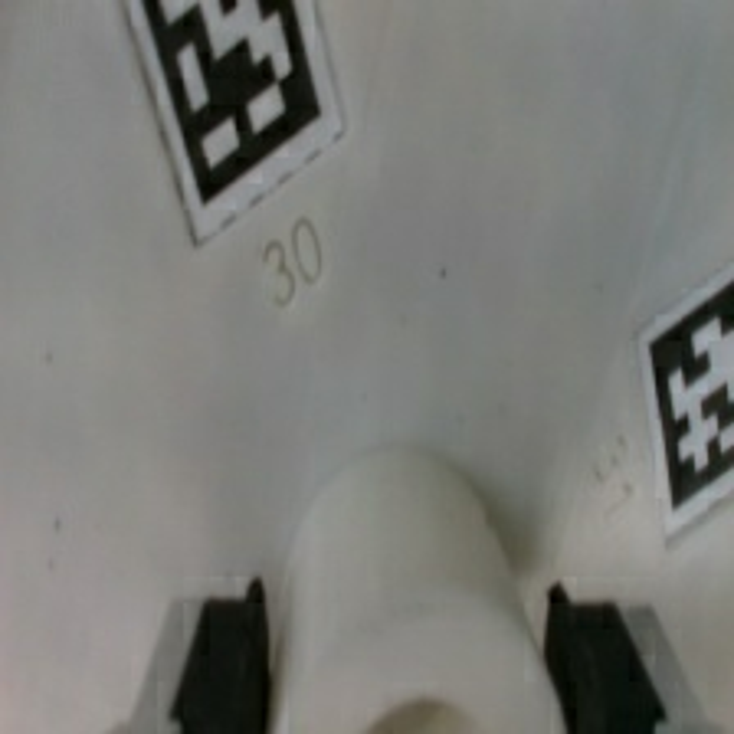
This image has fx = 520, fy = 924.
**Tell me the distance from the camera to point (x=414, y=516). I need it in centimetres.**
7 cm

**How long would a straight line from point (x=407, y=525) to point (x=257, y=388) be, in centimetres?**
3 cm

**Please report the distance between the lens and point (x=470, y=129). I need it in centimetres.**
8 cm

